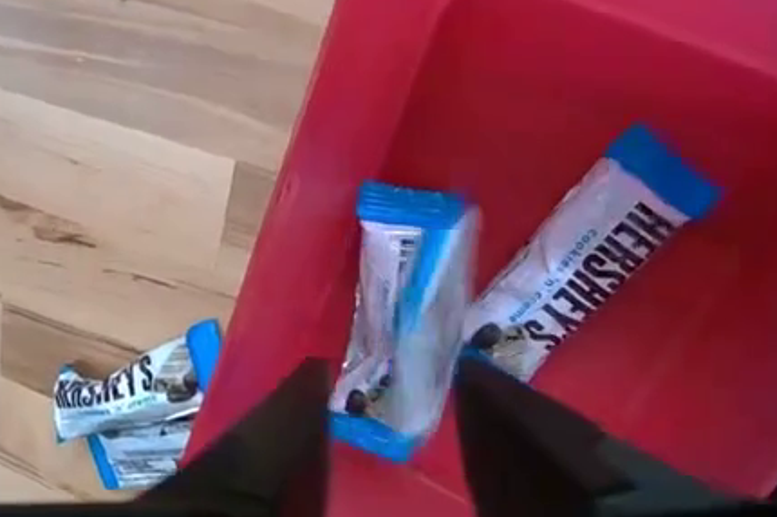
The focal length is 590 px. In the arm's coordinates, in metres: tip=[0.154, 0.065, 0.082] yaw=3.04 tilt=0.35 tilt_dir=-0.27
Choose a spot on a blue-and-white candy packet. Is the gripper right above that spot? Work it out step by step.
Blue-and-white candy packet: at (402, 317)
Where the gripper would land: (455, 289)
Offset right in the image ≈ -0.013 m
Offset up in the image ≈ -0.008 m
Image right, in the arm's axes = (cos(yaw), sin(yaw)) = (cos(3.04), sin(3.04)) = (-0.995, 0.101)
Image up, in the arm's axes = (-sin(yaw), cos(yaw)) = (-0.101, -0.995)
Move = offset right × image right + offset up × image up = -0.013 × (-0.995, 0.101) + (-0.008) × (-0.101, -0.995) = (0.014, 0.007) m
New position = tip + move = (0.154, 0.065) + (0.014, 0.007) = (0.168, 0.072) m
Distance to move = √(0.014² + 0.007²) = 0.016 m
Lined up (within 0.02 m)? 0.016 < 0.02, so yes
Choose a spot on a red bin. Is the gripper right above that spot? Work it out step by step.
Red bin: at (696, 299)
Where the gripper would land: (455, 289)
Offset right in the image ≈ 0.067 m
Offset up in the image ≈ -0.007 m
Image right, in the arm's axes = (cos(yaw), sin(yaw)) = (cos(3.04), sin(3.04)) = (-0.995, 0.101)
Image up, in the arm's axes = (-sin(yaw), cos(yaw)) = (-0.101, -0.995)
Move = offset right × image right + offset up × image up = 0.067 × (-0.995, 0.101) + (-0.007) × (-0.101, -0.995) = (-0.066, 0.014) m
New position = tip + move = (0.154, 0.065) + (-0.066, 0.014) = (0.088, 0.079) m
Distance to move = √((-0.066)² + 0.014²) = 0.067 m
Lined up (within 0.02 m)? 0.067 ≥ 0.02, so no
